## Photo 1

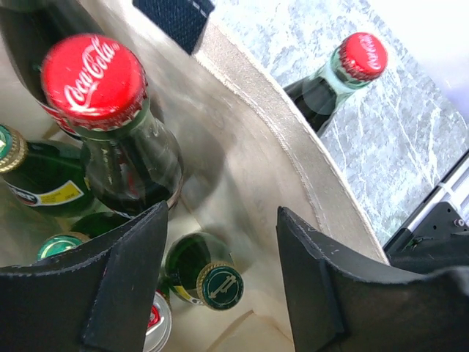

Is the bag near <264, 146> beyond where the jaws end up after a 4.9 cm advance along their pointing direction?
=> no
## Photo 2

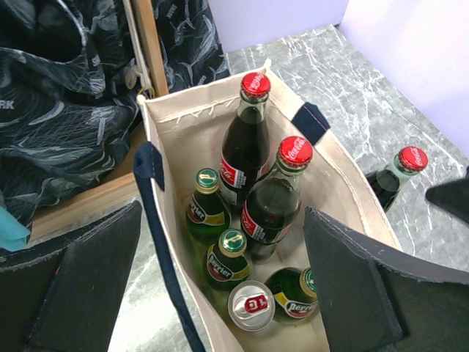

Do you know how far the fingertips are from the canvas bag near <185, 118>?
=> 18.7 cm
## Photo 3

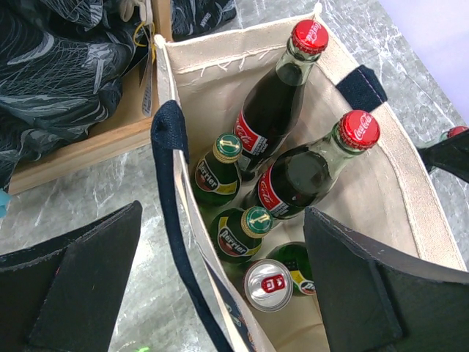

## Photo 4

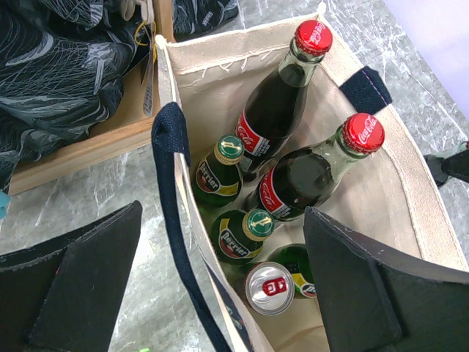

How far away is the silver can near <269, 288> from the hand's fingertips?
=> 17.4 cm
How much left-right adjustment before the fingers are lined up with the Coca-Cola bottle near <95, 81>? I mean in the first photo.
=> left: 3.2 cm
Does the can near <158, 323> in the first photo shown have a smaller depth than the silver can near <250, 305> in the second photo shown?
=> yes
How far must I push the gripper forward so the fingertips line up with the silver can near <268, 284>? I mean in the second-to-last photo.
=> 2.1 cm
